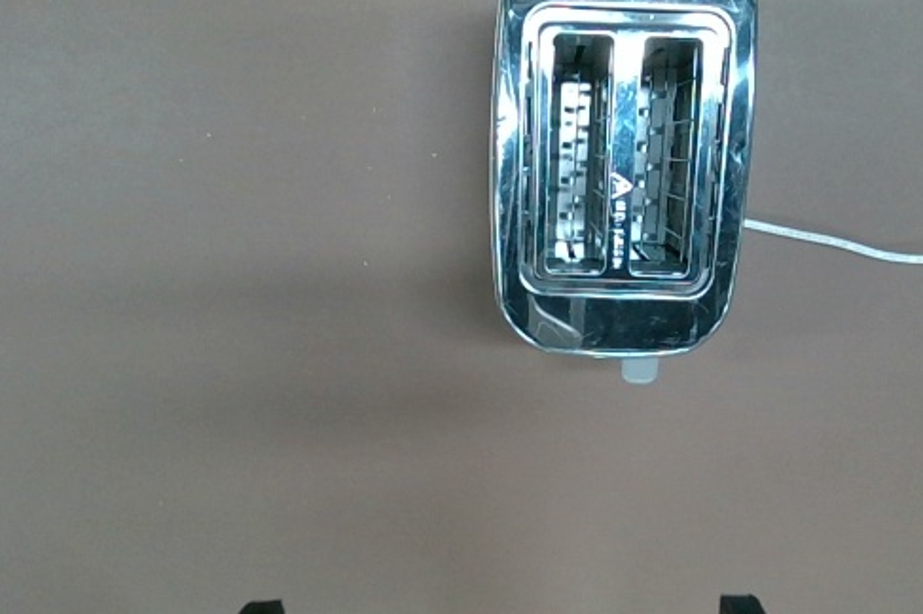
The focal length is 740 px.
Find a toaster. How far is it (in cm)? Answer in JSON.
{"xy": [624, 141], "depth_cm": 43.8}
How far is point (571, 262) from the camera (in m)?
0.476
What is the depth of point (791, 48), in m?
0.589
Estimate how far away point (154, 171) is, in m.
0.608
